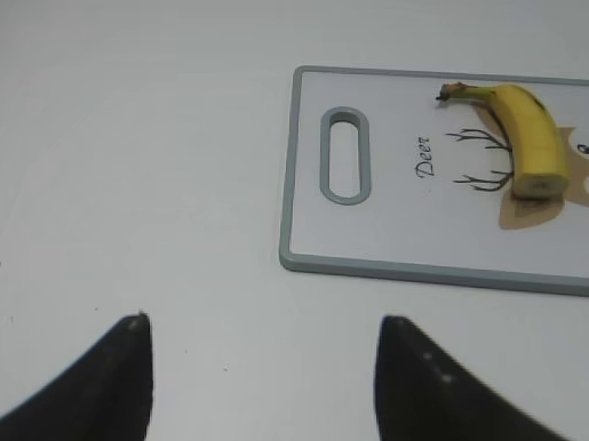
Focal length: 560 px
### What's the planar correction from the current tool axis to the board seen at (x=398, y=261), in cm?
right by 9.9, down by 10.2

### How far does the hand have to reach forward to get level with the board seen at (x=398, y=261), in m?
0.260

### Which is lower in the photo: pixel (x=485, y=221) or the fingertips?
the fingertips

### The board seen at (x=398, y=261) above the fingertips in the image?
yes

